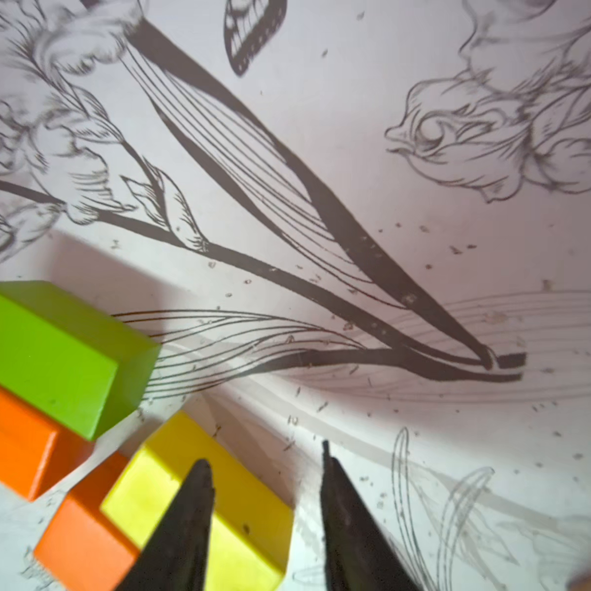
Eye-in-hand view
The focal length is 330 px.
Q1. If I jog the gripper right, will it be heading away from the orange block seen at (1, 434)?
A1. yes

Q2. i want the yellow block seen at (250, 526) where the orange block seen at (1, 434) is. how far left/right, up/down and forward/back in camera terms? (Unit: metres)
A2. 0.091 m to the left; 0.025 m up; 0.009 m forward

